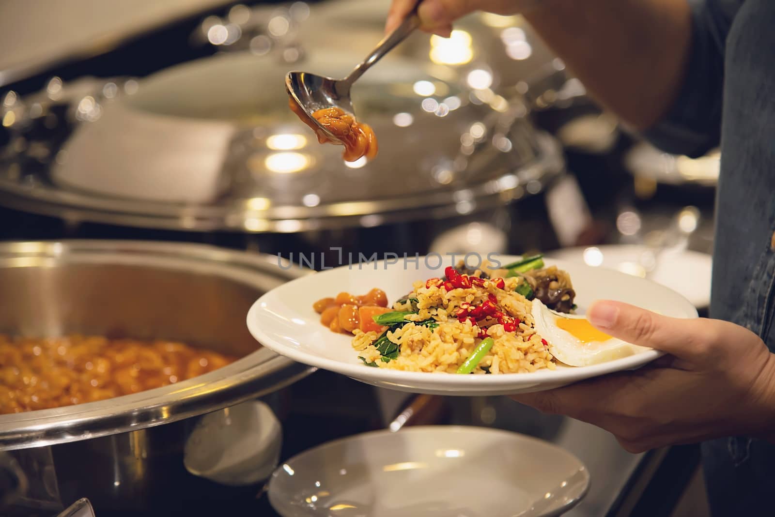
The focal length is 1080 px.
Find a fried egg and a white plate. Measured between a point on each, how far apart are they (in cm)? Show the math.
Fried egg: at (578, 339), depth: about 62.7 cm
White plate: at (337, 355), depth: about 63.1 cm
Offset in the image plane: about 14.0 cm
Depth offset = 63.1 - 62.7 = 0.4 cm
Straight-line distance = sqrt(offset in the image plane^2 + depth offset^2) = sqrt(14.0^2 + 0.4^2) = 14.0 cm
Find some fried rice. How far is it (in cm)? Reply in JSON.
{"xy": [460, 330], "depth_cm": 62.7}
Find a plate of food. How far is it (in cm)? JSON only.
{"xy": [458, 322], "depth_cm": 63.9}
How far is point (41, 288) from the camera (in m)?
0.854
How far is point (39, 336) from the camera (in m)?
0.857
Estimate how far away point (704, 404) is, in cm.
60.5
